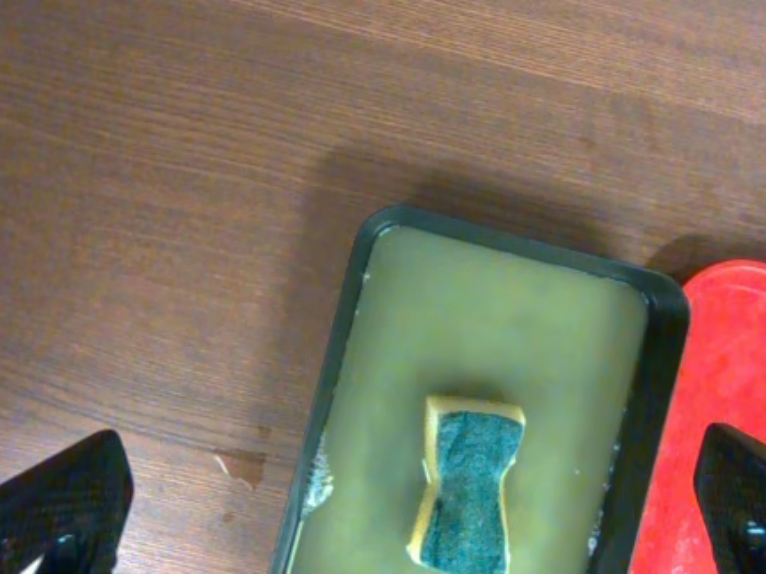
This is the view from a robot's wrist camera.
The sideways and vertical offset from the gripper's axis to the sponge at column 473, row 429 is 3.1 centimetres right and 15.4 centimetres down.
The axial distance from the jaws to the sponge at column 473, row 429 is 17.3 centimetres.
